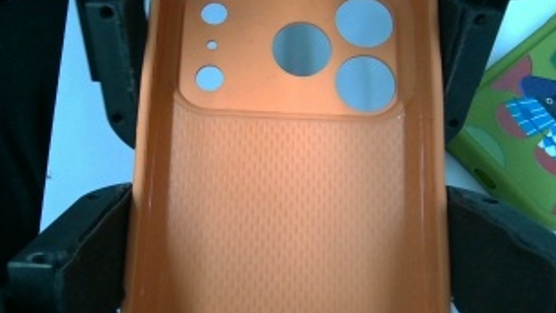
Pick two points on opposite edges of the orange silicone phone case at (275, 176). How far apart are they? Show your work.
Physical size ≈ 6.7 cm
Edges: (135, 176), (442, 176)
Size in the image = 442 - 135 = 307 px
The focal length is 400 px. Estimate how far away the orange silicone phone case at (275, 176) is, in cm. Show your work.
Distance from the camera = focal length · physical size / size in the image = 400 · 6.7 / 307 = 8.7 cm
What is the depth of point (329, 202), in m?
0.090
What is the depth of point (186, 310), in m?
0.085
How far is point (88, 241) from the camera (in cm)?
6.4
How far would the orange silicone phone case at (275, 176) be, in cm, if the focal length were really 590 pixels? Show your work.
Distance from the camera = focal length · physical size / size in the image = 590 · 6.7 / 307 = 12.9 cm
